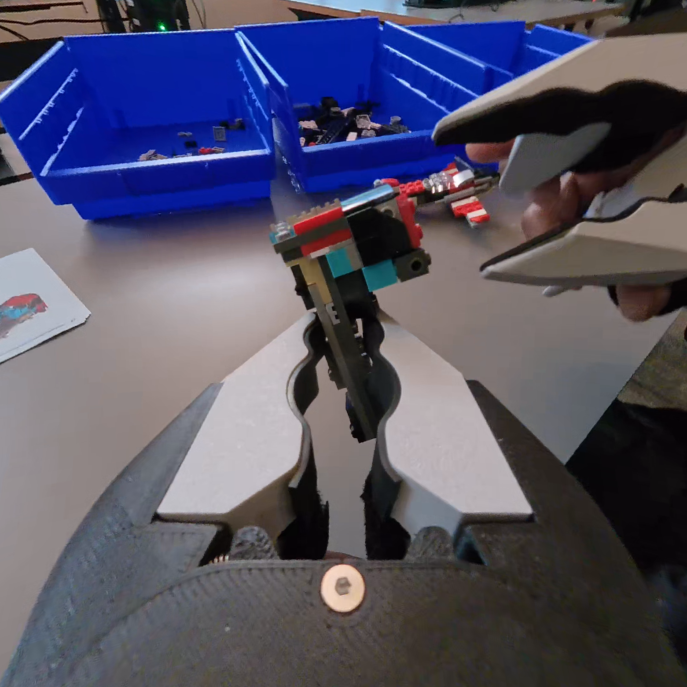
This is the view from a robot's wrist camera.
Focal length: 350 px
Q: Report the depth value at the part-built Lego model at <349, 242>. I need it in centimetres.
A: 11.0 centimetres.
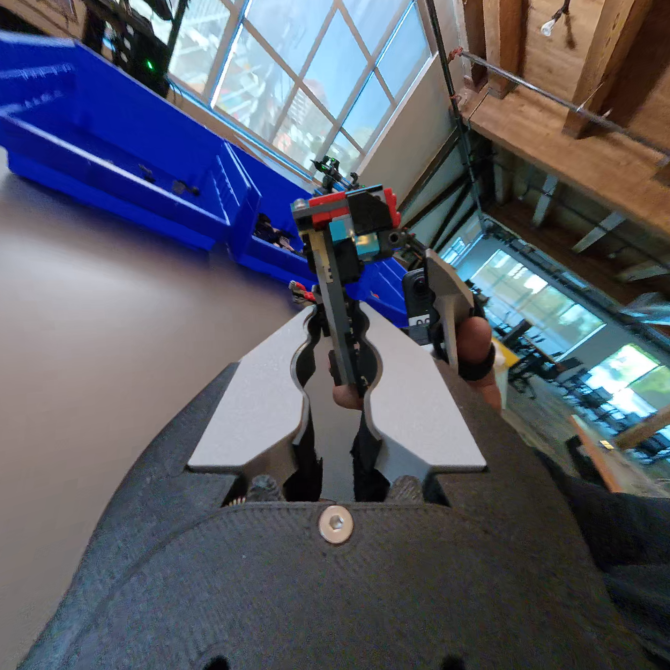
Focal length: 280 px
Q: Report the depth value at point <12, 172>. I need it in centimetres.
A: 26.7 centimetres.
